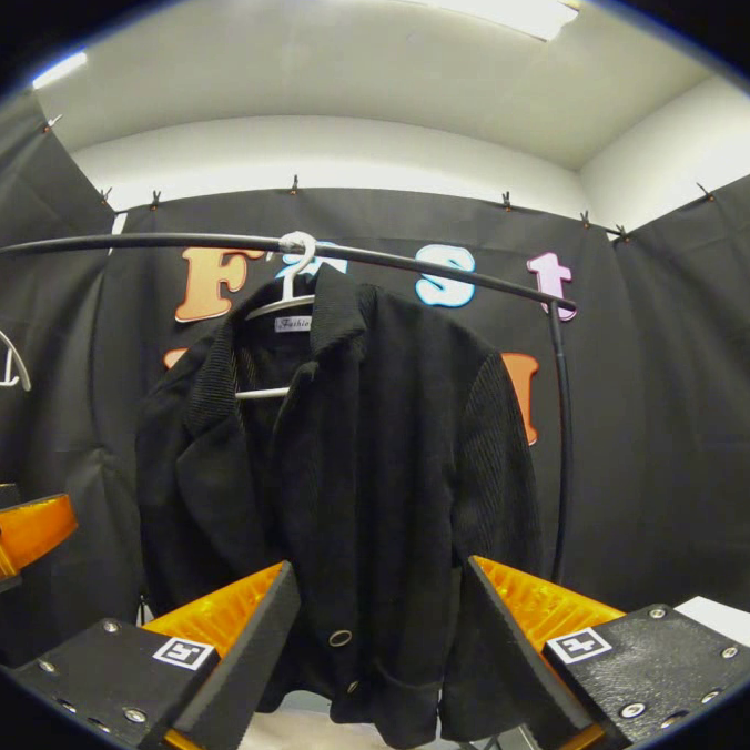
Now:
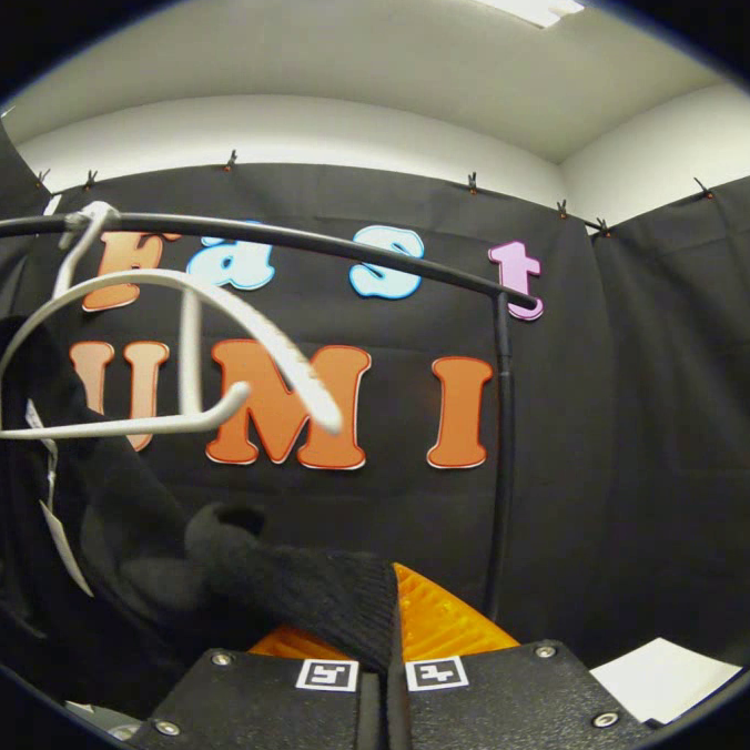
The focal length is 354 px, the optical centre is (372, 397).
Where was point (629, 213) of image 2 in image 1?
[643, 219]
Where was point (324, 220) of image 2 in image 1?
[388, 240]
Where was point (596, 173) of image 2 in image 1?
[611, 179]
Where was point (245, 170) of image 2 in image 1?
[309, 194]
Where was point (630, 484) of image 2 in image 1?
[662, 457]
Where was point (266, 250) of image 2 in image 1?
[344, 265]
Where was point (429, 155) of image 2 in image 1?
[461, 172]
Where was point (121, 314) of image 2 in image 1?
[211, 324]
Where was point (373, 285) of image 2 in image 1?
[436, 296]
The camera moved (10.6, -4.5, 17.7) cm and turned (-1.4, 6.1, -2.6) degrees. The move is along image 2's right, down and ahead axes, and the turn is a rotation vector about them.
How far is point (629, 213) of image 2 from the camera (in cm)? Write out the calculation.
In image 1: (643, 219)
Lens distortion: too large to triangulate
Estimated depth ≈ 123.0 cm
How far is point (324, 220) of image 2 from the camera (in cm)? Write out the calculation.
In image 1: (388, 240)
Lens distortion: too large to triangulate
Estimated depth ≈ 87.4 cm
